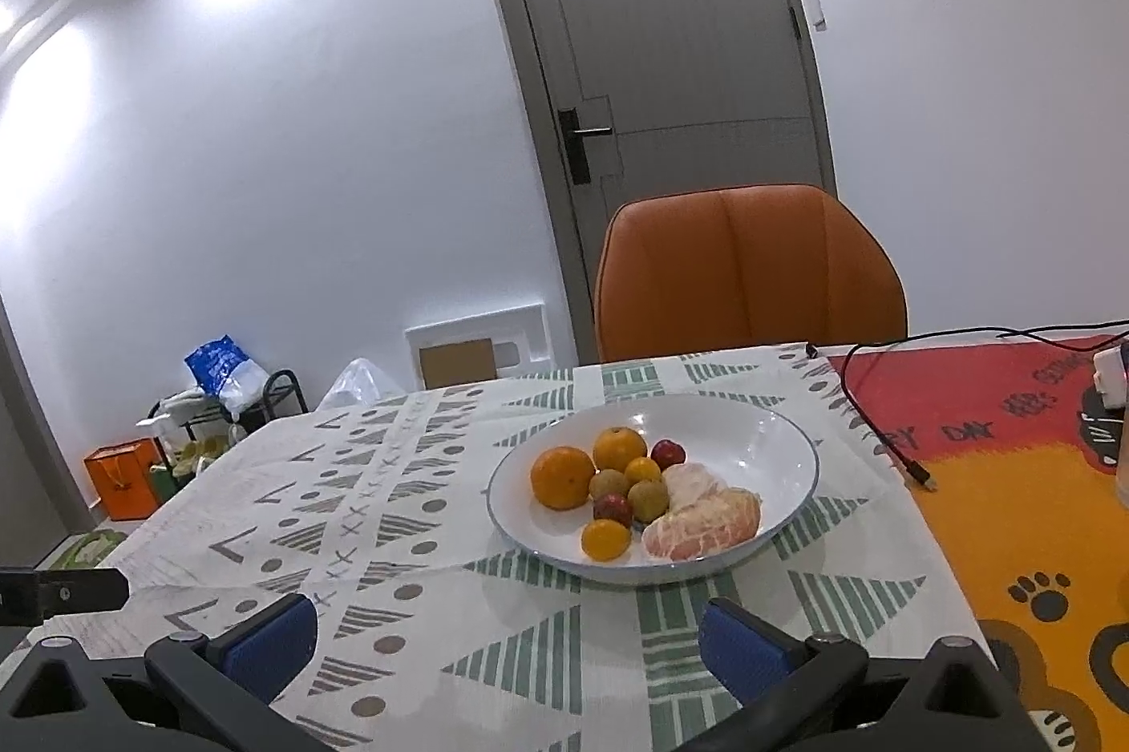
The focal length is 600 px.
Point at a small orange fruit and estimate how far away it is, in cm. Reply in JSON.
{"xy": [560, 471], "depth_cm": 38.6}
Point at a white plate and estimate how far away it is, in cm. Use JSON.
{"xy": [752, 446], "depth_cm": 37.7}
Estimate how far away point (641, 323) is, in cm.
78.9
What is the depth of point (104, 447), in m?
2.357
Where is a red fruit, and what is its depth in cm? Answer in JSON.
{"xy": [668, 453], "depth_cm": 39.7}
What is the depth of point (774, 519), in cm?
30.0
